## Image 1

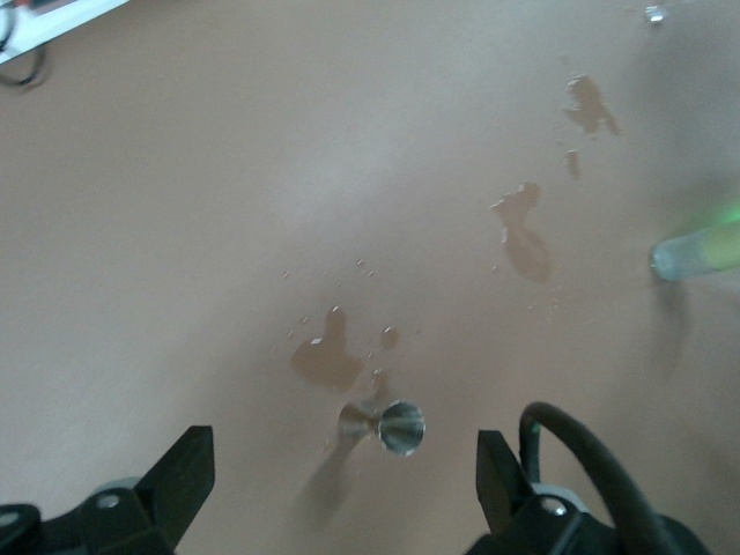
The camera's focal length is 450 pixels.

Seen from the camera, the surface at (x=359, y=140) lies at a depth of 0.60 metres.
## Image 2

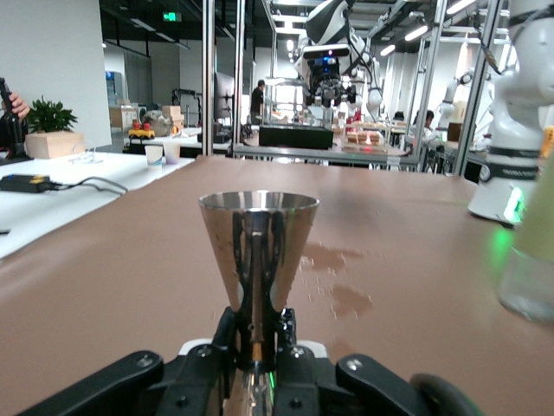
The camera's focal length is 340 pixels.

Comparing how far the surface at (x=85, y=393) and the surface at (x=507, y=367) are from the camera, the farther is the surface at (x=507, y=367).
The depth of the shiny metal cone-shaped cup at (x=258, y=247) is 0.11 metres.
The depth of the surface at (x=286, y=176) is 1.26 metres.
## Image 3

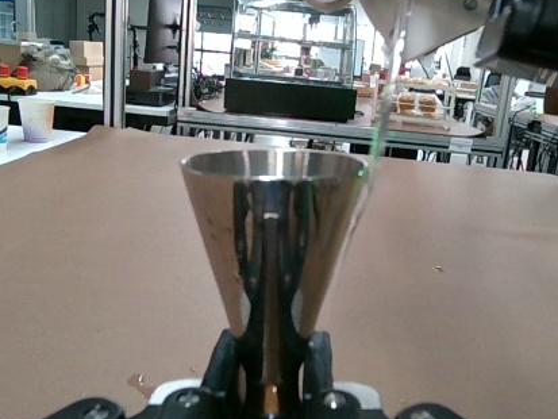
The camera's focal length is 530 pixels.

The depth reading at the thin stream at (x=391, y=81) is 0.27 metres.
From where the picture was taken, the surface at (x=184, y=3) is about 1.78 metres away.
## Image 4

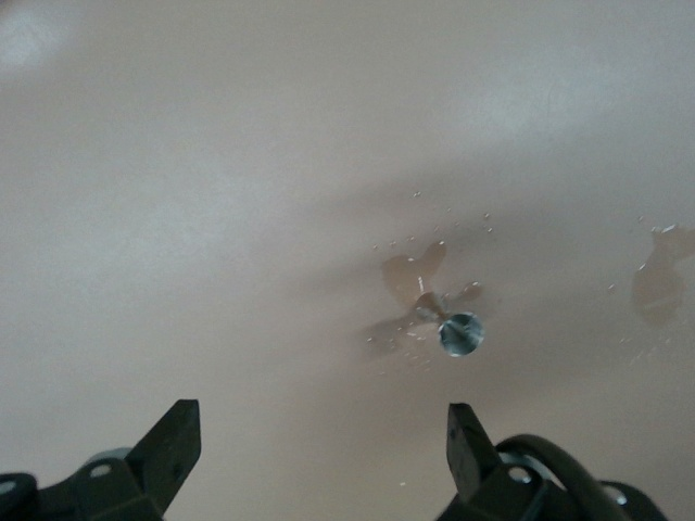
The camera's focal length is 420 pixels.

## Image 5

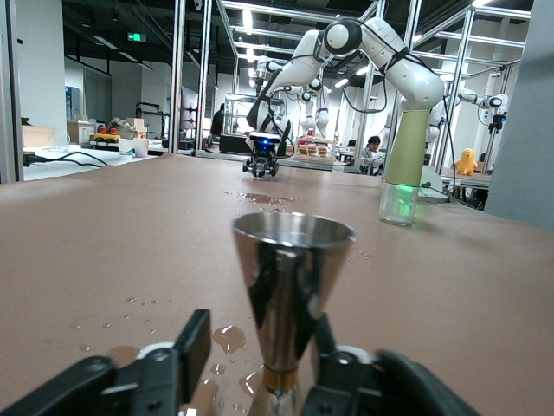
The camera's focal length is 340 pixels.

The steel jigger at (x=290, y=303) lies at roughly 0.11 metres from the camera.
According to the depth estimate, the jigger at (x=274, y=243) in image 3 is 0.11 metres from the camera.
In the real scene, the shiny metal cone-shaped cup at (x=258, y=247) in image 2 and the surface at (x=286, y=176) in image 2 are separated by 1.16 metres, point to point.
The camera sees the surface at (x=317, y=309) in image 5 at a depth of 0.12 metres.
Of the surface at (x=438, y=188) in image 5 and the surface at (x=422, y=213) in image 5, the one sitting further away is the surface at (x=438, y=188) in image 5.
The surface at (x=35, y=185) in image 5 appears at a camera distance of 0.68 metres.
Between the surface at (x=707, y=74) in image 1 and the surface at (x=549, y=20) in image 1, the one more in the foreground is the surface at (x=549, y=20) in image 1.
